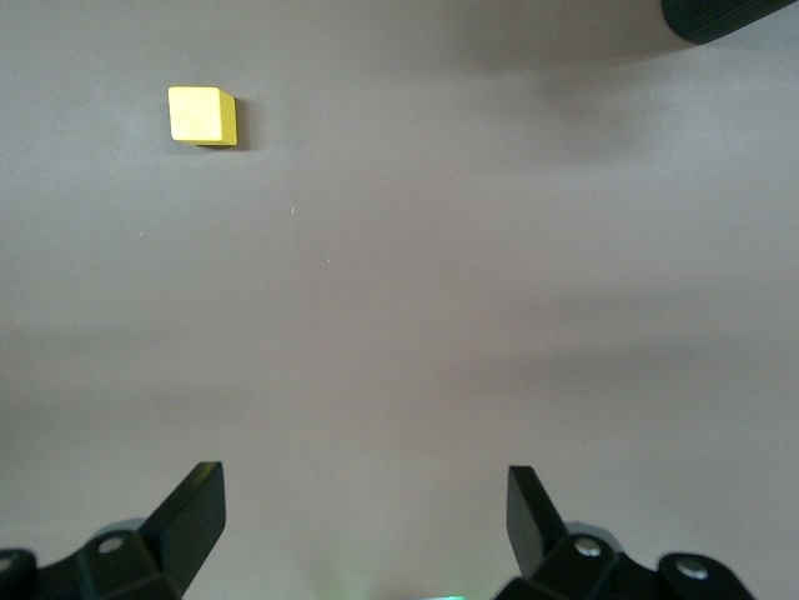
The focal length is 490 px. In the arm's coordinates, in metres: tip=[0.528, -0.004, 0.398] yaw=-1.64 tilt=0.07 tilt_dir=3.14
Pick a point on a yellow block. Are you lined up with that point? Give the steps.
Yellow block: at (201, 111)
Spot straight below the gripper: (388, 289)
Error right in the picture ≈ -0.174 m
Error up in the picture ≈ 0.186 m
Picture right, in the arm's axes = (cos(yaw), sin(yaw)) = (cos(-1.64), sin(-1.64)) = (-0.069, -0.998)
Picture up, in the arm's axes = (-sin(yaw), cos(yaw)) = (0.998, -0.069)
Move = error right · picture right + error up · picture up = -0.174 · (-0.069, -0.998) + 0.186 · (0.998, -0.069) = (0.198, 0.161) m
Target = tip + move = (0.528, -0.004) + (0.198, 0.161) = (0.726, 0.157) m
Length of the move = √(0.198² + 0.161²) = 0.255 m
Lined up (within 0.02 m)? 0.255 ≥ 0.02, so no
